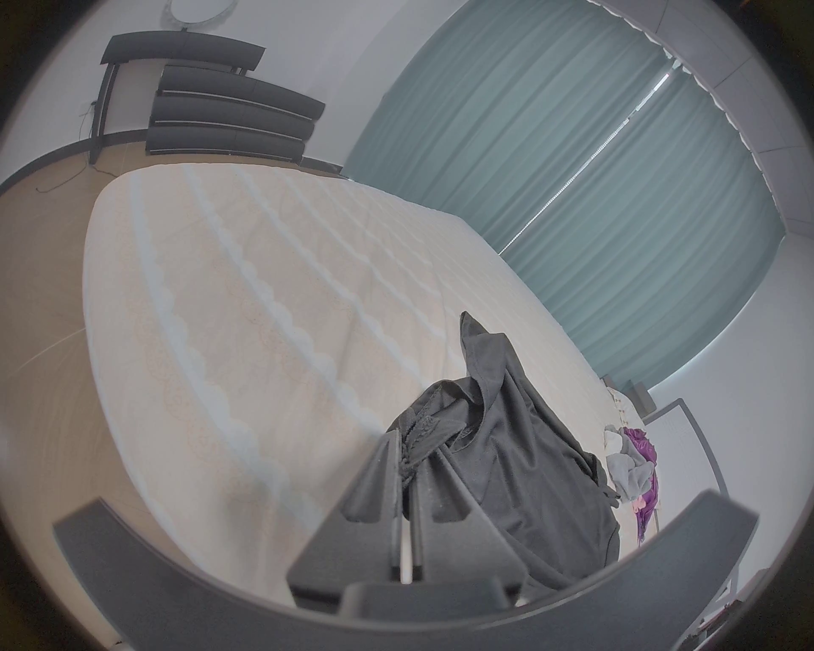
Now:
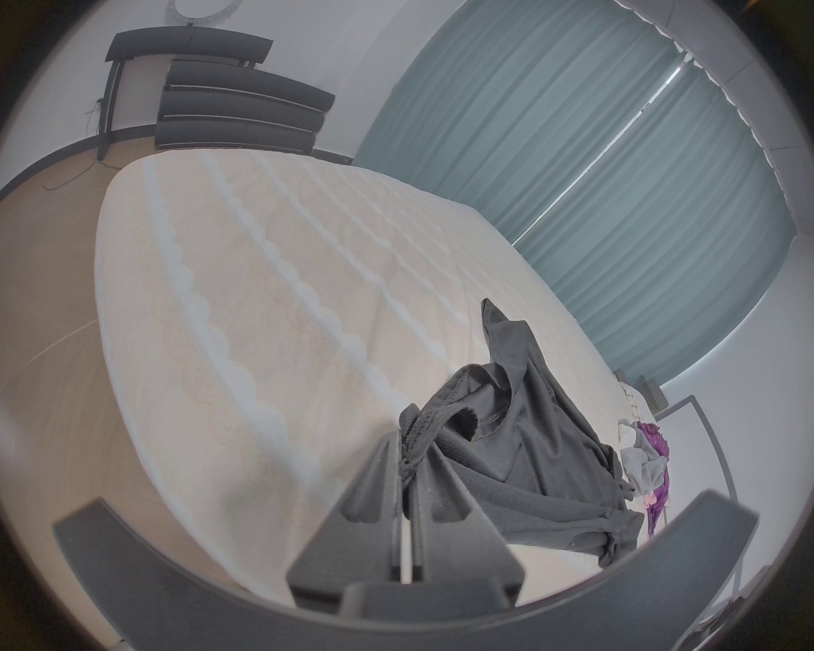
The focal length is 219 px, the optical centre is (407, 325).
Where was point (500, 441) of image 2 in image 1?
[472, 456]
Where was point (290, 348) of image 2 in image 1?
[262, 368]
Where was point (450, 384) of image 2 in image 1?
[421, 400]
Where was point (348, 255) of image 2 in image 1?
[324, 273]
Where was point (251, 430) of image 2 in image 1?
[226, 446]
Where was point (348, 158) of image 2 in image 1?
[337, 166]
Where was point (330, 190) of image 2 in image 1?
[311, 205]
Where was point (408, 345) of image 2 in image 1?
[380, 362]
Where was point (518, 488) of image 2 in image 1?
[492, 501]
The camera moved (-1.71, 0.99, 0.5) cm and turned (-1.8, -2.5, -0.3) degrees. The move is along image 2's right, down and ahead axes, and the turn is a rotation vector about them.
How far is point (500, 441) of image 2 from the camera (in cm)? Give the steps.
Match in image 1: (472, 456)
Lens distortion: too large to triangulate
Depth by eye ≈ 17.4 cm
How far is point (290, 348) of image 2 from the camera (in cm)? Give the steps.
Match in image 1: (262, 368)
Lens distortion: too large to triangulate
Depth by eye ≈ 13.3 cm
